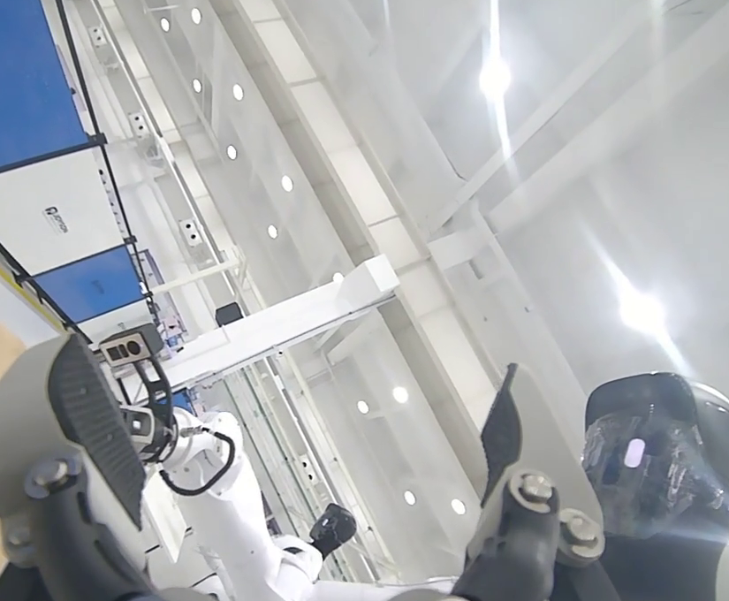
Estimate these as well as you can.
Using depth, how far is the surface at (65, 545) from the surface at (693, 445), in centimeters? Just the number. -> 59.9
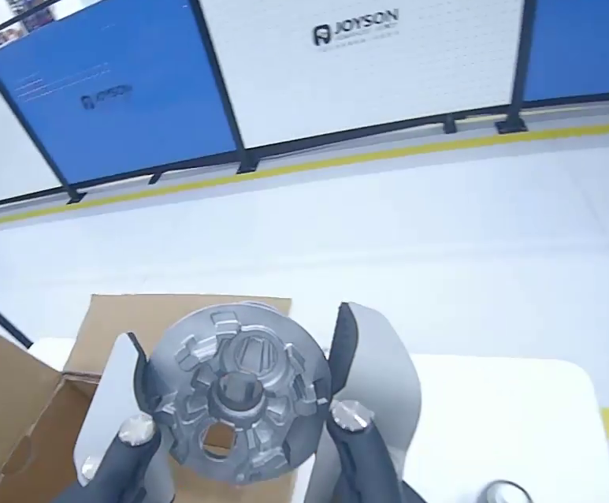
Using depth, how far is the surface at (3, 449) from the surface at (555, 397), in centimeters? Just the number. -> 67.7
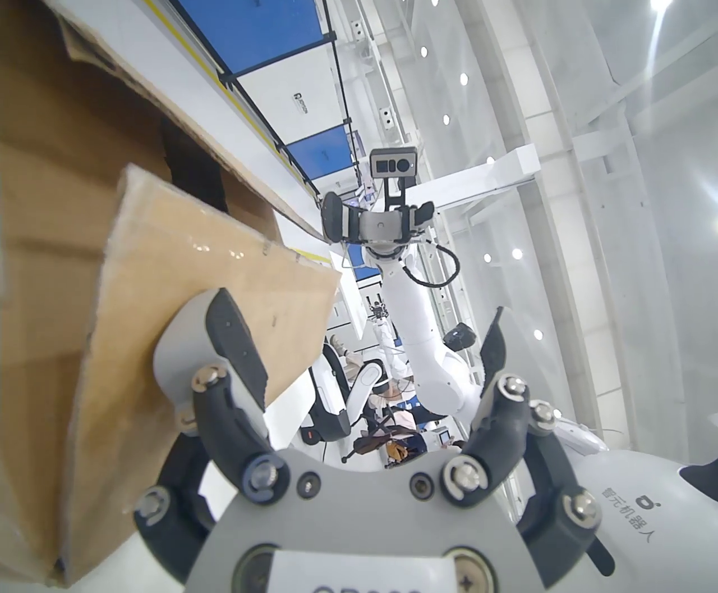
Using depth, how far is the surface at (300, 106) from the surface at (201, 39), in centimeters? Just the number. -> 120.0
